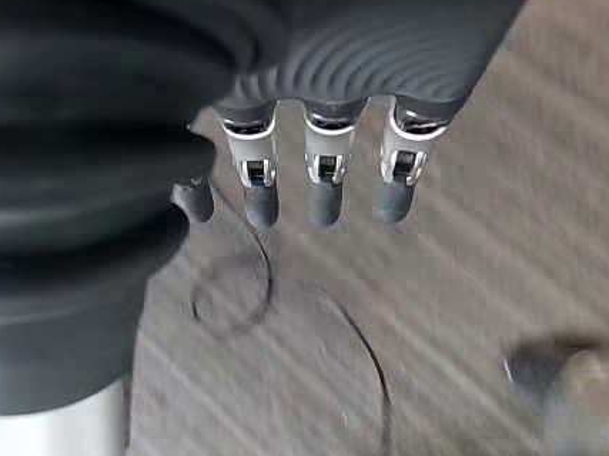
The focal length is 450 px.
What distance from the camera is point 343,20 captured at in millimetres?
77

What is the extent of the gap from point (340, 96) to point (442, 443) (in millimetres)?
670

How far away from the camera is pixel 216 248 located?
2.523 feet

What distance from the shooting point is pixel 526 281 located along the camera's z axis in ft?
2.034

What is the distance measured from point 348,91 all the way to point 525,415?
64.5 cm

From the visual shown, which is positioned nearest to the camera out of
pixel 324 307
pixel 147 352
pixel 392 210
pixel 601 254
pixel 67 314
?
pixel 67 314

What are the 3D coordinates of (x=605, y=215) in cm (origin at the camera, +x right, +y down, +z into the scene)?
(38.3, -1.3, 60.0)

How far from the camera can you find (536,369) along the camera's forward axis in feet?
1.967

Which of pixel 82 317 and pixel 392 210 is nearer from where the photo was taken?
pixel 82 317

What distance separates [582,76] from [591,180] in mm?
133

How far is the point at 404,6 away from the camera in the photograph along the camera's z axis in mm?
79

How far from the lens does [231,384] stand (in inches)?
29.66

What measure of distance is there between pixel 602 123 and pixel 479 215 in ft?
0.590

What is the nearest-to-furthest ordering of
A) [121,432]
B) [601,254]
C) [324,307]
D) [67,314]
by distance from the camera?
1. [67,314]
2. [121,432]
3. [601,254]
4. [324,307]

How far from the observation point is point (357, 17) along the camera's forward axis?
0.254 feet

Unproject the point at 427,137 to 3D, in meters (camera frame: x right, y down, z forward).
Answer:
(0.040, -0.029, 0.154)

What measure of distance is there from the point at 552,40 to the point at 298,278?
18.44 inches

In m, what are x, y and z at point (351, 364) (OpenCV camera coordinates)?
(0.074, 0.214, 0.688)

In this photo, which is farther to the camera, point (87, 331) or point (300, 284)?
point (300, 284)

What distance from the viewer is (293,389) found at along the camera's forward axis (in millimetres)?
717

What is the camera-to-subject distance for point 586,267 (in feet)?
1.974

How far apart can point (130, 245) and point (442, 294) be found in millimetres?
637

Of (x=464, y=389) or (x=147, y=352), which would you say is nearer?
(x=464, y=389)
